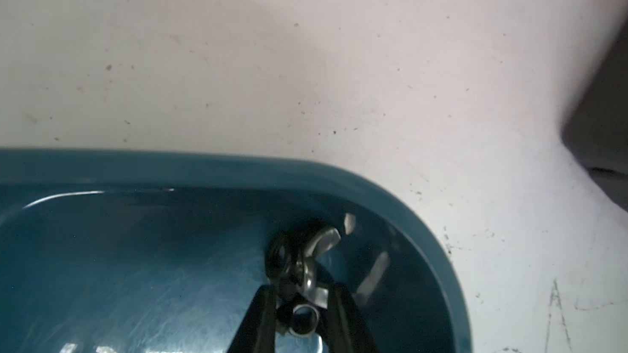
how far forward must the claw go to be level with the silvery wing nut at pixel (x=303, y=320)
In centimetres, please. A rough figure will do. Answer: 1
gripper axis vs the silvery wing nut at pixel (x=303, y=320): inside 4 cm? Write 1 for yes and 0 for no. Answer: 1
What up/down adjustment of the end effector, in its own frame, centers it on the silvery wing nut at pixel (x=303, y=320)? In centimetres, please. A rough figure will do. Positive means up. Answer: -3
